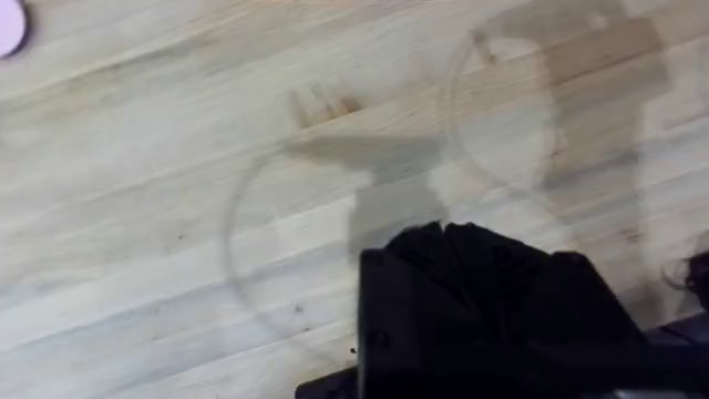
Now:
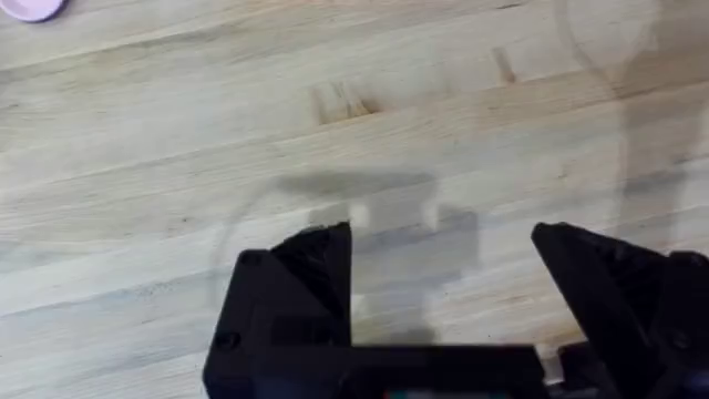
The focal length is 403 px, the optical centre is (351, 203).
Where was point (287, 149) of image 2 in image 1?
[272, 156]
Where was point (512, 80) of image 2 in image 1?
[491, 61]
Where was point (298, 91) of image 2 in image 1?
[276, 97]
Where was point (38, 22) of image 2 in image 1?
[4, 58]
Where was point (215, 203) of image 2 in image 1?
[208, 218]
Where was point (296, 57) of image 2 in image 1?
[270, 61]
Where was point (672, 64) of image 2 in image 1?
[658, 26]
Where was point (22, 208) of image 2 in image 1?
[21, 243]
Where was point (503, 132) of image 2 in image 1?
[488, 116]
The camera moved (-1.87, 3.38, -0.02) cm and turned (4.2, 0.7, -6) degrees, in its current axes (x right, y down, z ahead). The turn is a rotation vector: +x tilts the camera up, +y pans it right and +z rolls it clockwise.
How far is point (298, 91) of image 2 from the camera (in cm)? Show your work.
Match in image 1: (276, 97)
Lens distortion: small
With the camera's turn undone = (276, 97) rotated by (-4.2, -0.7, 6) degrees = (282, 120)
Shift in y = 120 − 91 = 29 px
Pixels from centre = 120 − 203 = -83 px
Depth = (focal length × move down − pixels from centre × move ahead) ÷ shift = (403 × 3.38 − (-83) × (-0.02)) ÷ 29 = (1362.14 − 1.66) ÷ 29 = 1360.48 ÷ 29 = 46.9 cm
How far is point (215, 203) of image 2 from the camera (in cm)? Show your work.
Match in image 1: (208, 218)
Lens distortion: small
With the camera's turn undone = (208, 218) rotated by (-4.2, -0.7, 6) degrees = (199, 232)
Shift in y = 232 − 203 = 29 px
Pixels from centre = 232 − 203 = 29 px
Depth = (focal length × move down − pixels from centre × move ahead) ÷ shift = (403 × 3.38 − 29 × (-0.02)) ÷ 29 = (1362.14 − (-0.58)) ÷ 29 = 1362.72 ÷ 29 = 47.0 cm
